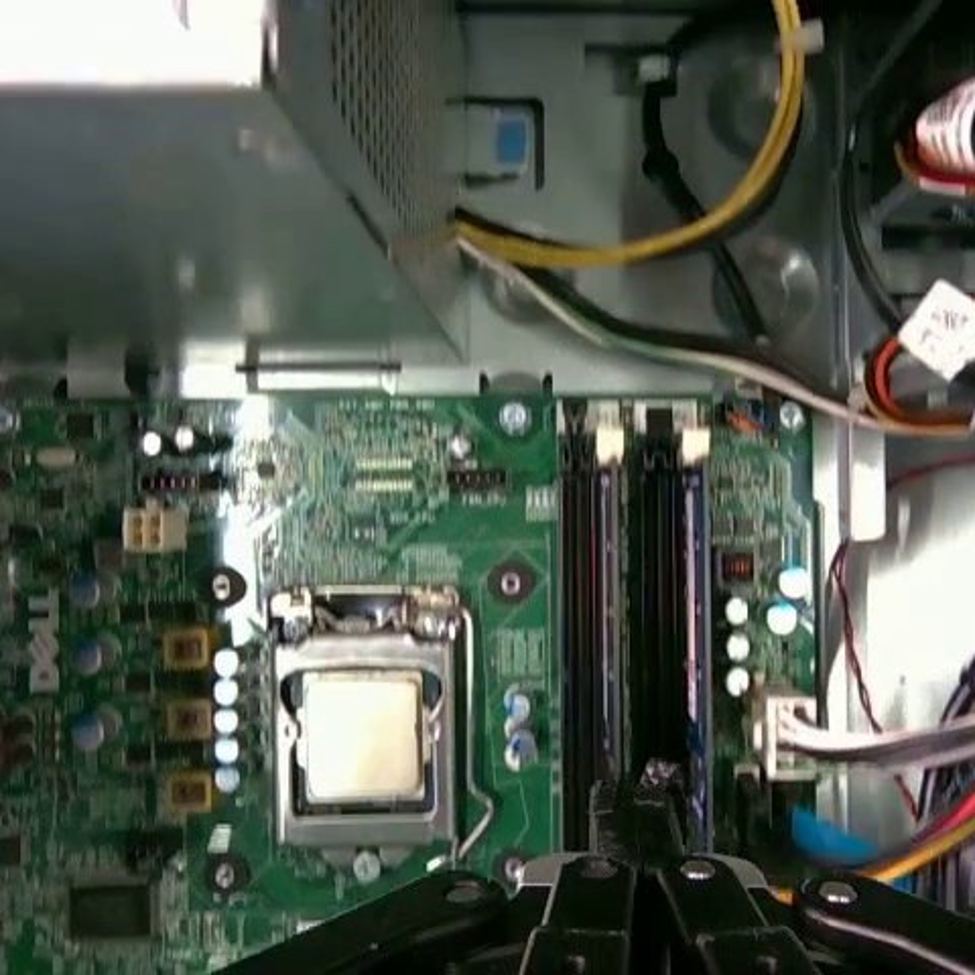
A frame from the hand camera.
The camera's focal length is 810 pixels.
| the CPU socket @ (366, 681) width (real) | 1.8 in |
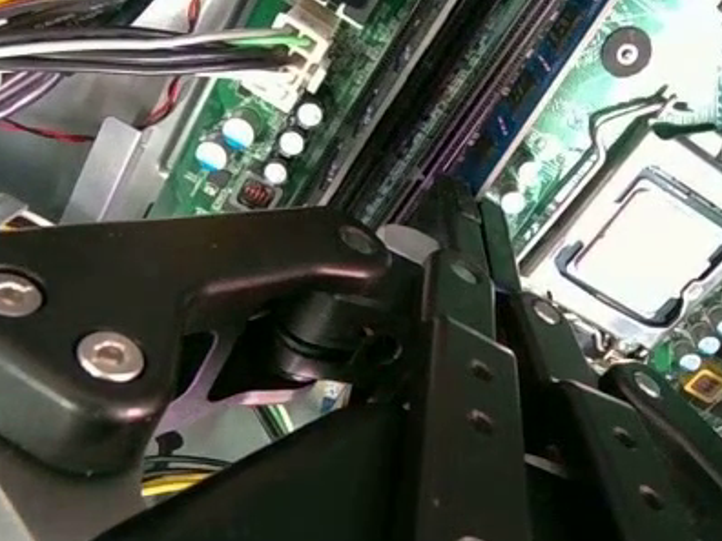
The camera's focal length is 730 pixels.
| the processor socket width (real) | 2.1 in |
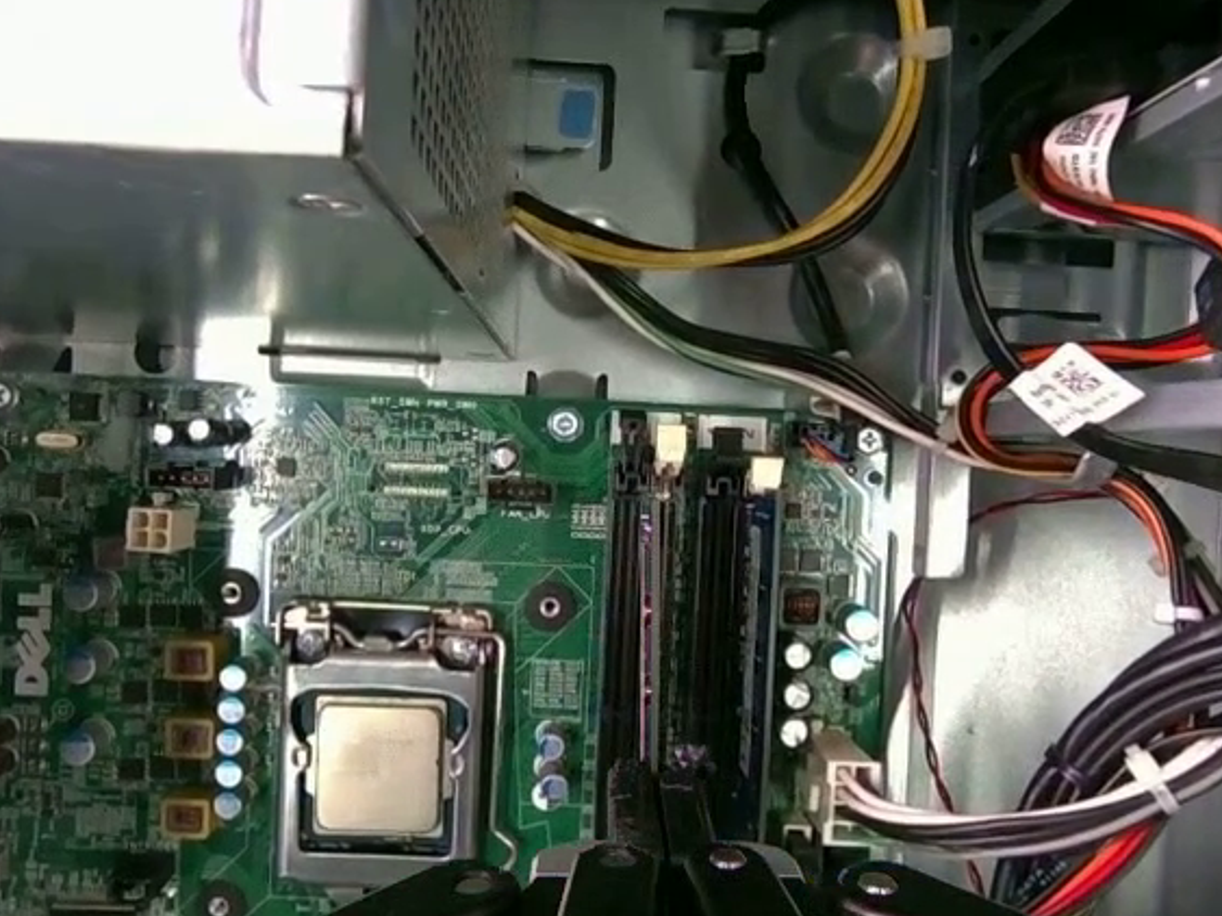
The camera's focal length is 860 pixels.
| the square silver processor socket width (real) | 1.2 in |
